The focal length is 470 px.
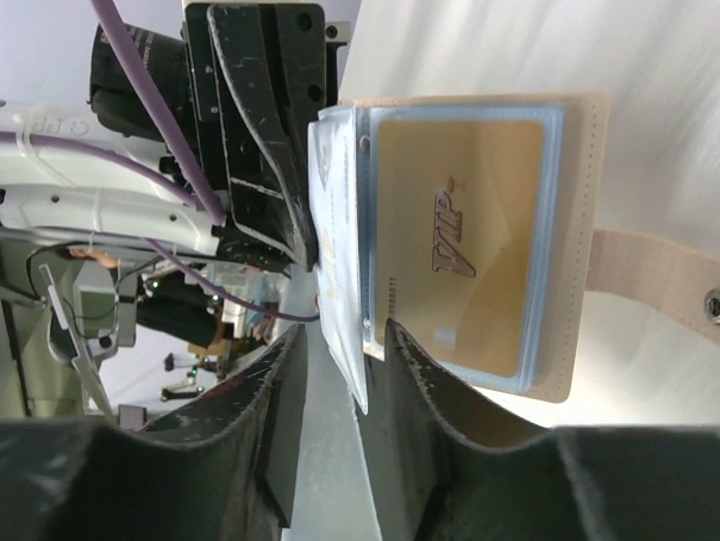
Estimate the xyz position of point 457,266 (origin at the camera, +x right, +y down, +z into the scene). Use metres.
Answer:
(0.030, -0.001, 0.146)

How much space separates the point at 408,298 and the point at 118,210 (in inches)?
15.00

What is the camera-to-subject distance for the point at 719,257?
143mm

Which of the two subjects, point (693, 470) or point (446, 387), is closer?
point (693, 470)

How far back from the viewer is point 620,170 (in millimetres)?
187

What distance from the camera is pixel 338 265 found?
0.513 ft

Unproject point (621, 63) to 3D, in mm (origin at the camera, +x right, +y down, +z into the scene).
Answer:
(109, -86, 192)

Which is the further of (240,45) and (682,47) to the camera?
(240,45)

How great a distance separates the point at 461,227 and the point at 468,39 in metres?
0.24

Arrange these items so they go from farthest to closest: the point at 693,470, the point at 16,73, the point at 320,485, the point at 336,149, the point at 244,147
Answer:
the point at 16,73
the point at 320,485
the point at 244,147
the point at 336,149
the point at 693,470

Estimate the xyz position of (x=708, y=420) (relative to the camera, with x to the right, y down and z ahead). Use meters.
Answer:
(0.107, 0.046, 0.142)

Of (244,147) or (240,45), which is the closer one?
(240,45)

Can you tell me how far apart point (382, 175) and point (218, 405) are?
91 mm

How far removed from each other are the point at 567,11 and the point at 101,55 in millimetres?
251

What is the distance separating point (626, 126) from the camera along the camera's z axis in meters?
0.19

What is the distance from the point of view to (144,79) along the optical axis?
7.68 inches

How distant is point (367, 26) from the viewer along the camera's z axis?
0.59 meters

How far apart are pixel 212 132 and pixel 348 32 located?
0.09m

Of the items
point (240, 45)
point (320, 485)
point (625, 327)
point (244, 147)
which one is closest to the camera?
point (625, 327)

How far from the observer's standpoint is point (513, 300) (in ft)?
0.46

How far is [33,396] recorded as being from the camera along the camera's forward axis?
4.04 m

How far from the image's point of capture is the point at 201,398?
0.09 metres

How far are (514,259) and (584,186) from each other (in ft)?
0.09
